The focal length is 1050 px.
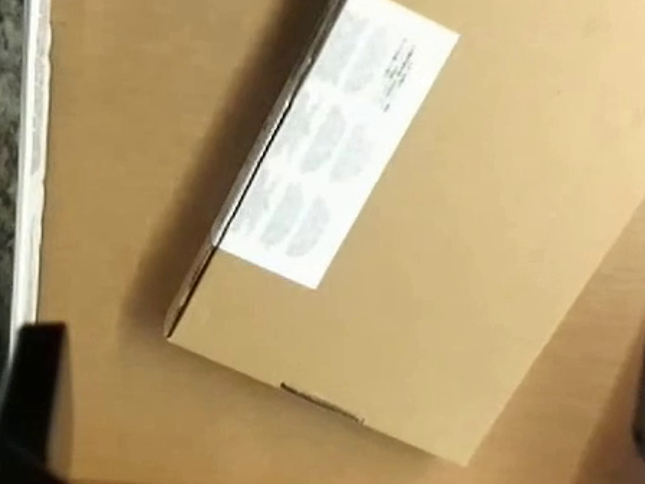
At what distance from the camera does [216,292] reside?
47.5 centimetres

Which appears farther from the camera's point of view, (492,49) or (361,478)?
(361,478)

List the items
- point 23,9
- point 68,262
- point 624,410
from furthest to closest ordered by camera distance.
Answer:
point 624,410 → point 68,262 → point 23,9

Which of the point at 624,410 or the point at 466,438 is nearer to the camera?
the point at 466,438

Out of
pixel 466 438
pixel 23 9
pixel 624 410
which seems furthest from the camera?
pixel 624 410

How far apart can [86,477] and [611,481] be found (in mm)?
271

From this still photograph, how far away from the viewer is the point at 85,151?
18.48 inches

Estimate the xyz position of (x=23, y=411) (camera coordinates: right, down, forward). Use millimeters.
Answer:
(-36, 21, 125)

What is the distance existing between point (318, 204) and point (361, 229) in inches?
0.91

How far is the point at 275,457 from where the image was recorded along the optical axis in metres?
0.537

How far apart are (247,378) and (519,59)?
19.5cm

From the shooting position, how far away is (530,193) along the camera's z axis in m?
0.482

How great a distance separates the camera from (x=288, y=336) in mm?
488

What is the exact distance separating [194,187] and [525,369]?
6.98 inches

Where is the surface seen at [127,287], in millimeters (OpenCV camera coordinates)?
(-93, 22, 494)

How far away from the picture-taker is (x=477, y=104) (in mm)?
464

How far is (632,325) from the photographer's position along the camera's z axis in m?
0.543

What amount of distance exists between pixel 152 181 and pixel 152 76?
0.048 metres

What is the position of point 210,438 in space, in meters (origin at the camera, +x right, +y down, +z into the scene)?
(-0.057, 0.100, 0.528)

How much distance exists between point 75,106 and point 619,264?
0.269 metres

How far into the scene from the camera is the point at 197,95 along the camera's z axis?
1.540 feet

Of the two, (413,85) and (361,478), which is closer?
(413,85)

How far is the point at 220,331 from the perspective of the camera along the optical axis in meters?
0.482
